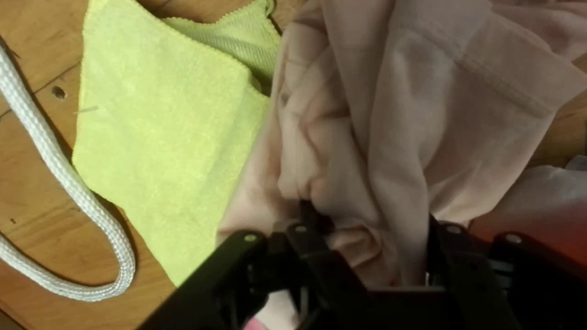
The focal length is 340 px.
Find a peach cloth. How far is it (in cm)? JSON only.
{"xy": [403, 133], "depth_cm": 12.8}
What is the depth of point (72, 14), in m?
0.204
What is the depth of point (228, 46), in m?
0.179
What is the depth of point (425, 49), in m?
0.131
